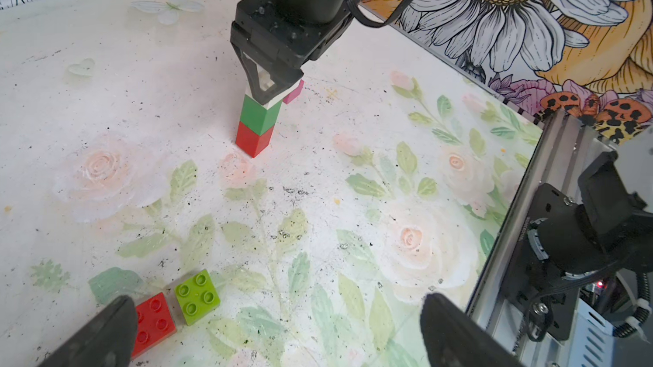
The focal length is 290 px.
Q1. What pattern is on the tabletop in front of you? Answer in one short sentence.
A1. It has pale roses and green leaves on a white background.

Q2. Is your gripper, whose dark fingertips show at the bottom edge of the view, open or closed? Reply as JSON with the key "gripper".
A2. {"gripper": "open"}

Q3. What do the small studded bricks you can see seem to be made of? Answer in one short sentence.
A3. They seem to be made of plastic.

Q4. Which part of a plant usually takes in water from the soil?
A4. The roots

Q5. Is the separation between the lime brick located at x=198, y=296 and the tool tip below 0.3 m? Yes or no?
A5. Yes.

